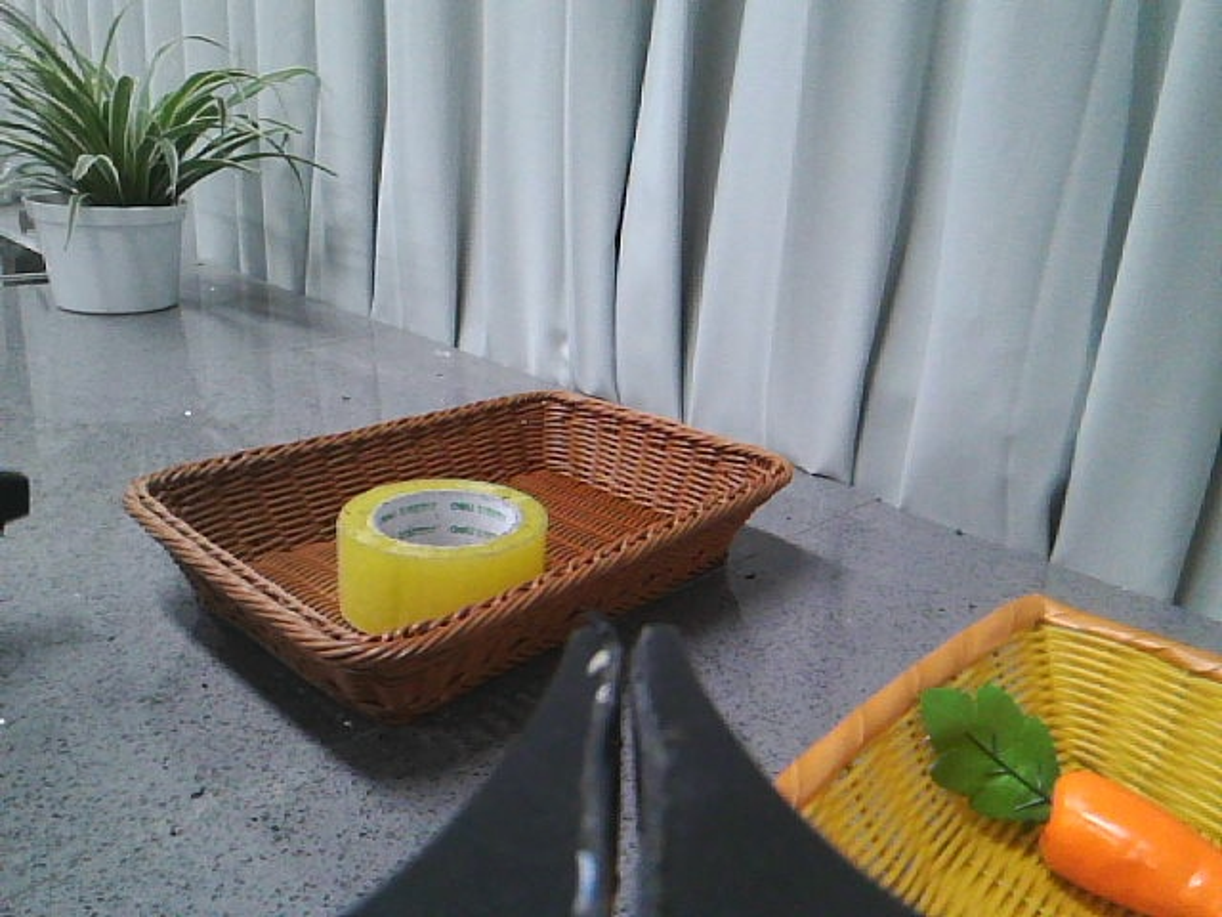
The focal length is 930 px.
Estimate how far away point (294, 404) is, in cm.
86.7
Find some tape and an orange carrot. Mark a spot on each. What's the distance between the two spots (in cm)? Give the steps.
Tape: pixel (430, 549), depth ≈ 45.8 cm
Orange carrot: pixel (1114, 841), depth ≈ 34.0 cm
Offset across the image ≈ 28.6 cm
Depth offset = 45.8 - 34.0 = 11.8 cm
Straight-line distance = sqrt(offset across the image^2 + depth offset^2) = sqrt(28.6^2 + 11.8^2) = 30.9 cm
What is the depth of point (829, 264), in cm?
73.2
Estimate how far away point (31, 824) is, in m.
0.360
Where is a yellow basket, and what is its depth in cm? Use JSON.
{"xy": [1127, 698], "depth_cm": 42.1}
